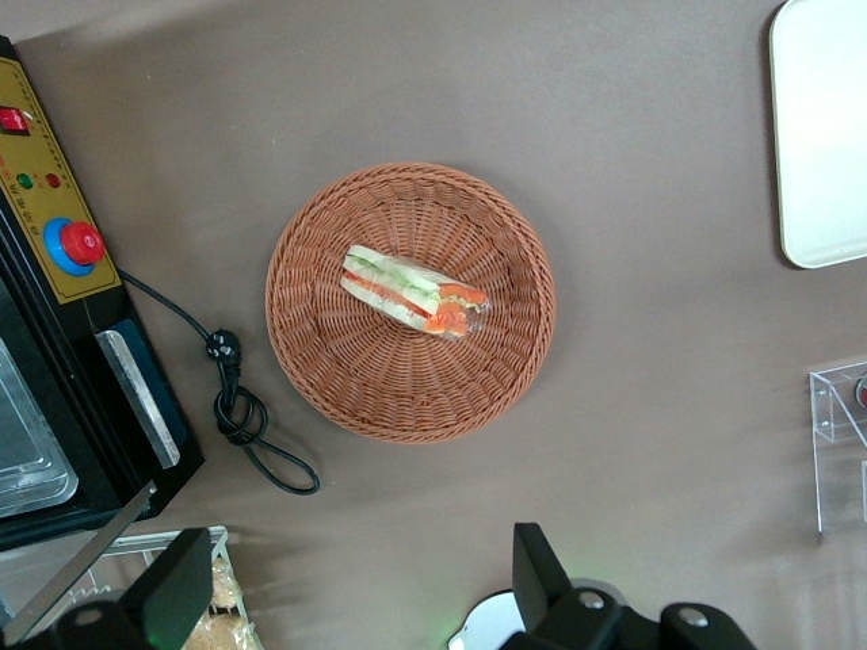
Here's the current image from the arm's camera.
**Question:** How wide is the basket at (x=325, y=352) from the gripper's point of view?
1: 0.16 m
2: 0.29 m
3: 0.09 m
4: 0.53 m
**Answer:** 2

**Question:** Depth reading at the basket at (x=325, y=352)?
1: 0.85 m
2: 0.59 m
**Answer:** 2

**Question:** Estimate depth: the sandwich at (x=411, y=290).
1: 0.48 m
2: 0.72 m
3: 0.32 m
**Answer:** 1

